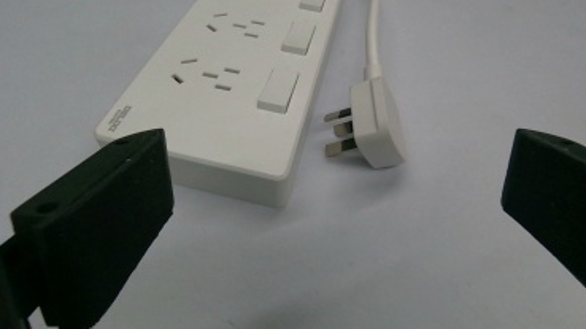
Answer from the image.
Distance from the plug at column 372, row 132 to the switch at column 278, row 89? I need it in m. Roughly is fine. 0.05m
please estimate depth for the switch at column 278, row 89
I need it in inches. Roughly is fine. 7in
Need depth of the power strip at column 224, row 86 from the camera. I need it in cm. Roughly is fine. 17cm
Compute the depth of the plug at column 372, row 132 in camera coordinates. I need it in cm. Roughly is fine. 15cm
